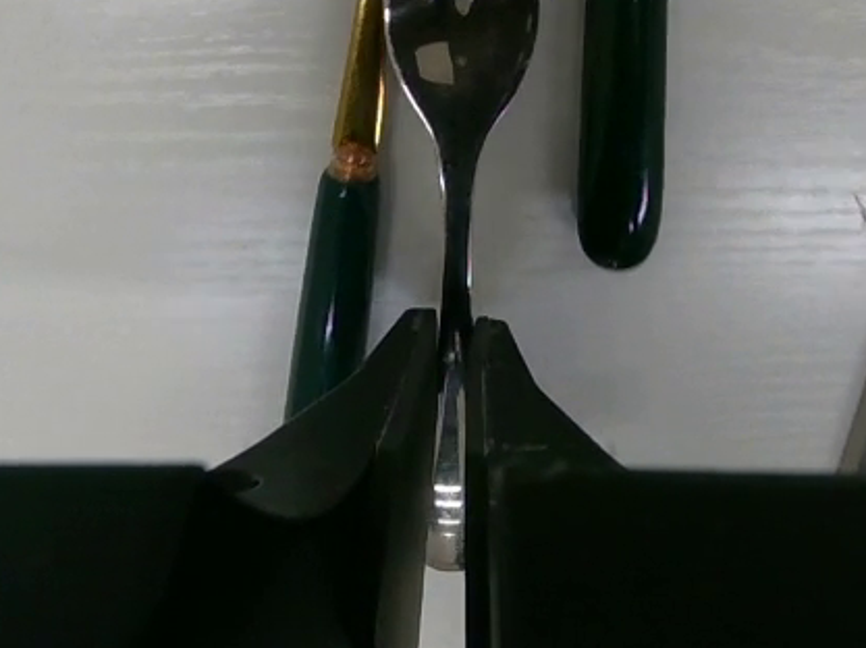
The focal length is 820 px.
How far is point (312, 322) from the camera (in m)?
0.148
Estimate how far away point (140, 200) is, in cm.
14.3
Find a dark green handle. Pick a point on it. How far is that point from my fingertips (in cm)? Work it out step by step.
Where the fingertips would meet: at (450, 333), depth ≈ 14.9 cm
Dark green handle: at (619, 187), depth ≈ 13.5 cm
Ahead = object depth - fingertip depth = 13.5 - 14.9 = -1.4 cm
Right of the fingertips ≈ 2.9 cm
Down from the fingertips ≈ -2.6 cm
Straight-line distance = sqrt(ahead^2 + right^2 + down^2) = sqrt((-1.4)^2 + 2.9^2 + (-2.6)^2) = 4.1 cm
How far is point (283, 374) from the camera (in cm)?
16.4
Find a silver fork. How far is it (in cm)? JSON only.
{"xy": [486, 38], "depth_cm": 12.5}
